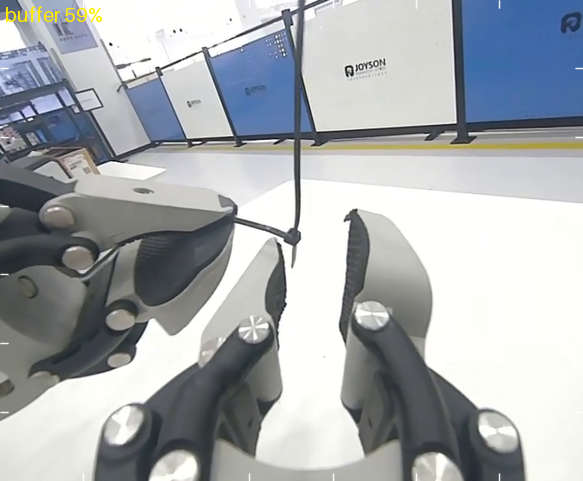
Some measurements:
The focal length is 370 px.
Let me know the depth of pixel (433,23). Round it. 2.1 m
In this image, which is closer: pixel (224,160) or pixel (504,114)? pixel (504,114)
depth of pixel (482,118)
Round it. 2.2 m
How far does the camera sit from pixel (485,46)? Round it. 1.9 m
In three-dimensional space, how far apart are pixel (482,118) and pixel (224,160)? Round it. 2.4 m
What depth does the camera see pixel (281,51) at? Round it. 3.0 m
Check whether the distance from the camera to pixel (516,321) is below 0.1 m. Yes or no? no
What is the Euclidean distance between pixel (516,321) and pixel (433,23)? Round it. 2.4 m
